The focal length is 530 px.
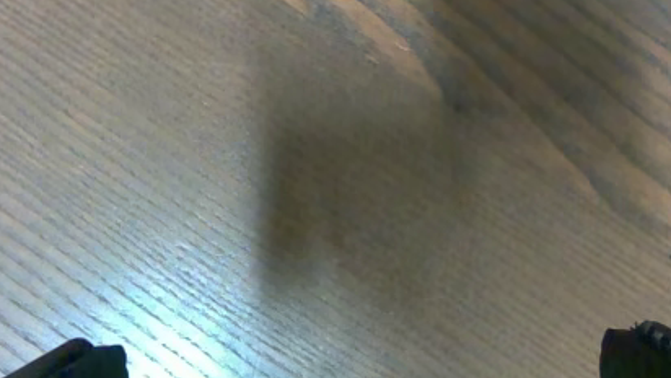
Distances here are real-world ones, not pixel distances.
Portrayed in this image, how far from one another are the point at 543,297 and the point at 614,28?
0.365 feet

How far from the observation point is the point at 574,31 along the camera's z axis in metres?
0.205

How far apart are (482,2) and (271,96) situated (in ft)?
0.299

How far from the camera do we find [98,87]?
19.6cm

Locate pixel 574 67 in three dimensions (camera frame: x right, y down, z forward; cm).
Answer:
(9.5, -4.8, 20.4)

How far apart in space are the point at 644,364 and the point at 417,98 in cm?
13.2

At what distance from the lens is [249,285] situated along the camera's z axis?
195mm

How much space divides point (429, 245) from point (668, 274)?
0.096 meters

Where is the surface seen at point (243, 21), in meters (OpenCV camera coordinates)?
(-0.035, -0.063, 0.199)

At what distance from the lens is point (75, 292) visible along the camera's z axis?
192mm

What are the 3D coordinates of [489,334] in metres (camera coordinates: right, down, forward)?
(0.058, 0.055, 0.197)

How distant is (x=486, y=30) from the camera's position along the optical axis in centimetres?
20.4

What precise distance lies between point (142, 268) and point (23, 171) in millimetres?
55

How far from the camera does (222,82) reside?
198 millimetres

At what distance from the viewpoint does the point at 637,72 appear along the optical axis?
205mm

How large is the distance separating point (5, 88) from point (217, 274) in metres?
0.102

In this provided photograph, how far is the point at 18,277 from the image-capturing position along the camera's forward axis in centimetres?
19.1

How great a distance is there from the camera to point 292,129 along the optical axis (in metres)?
0.198
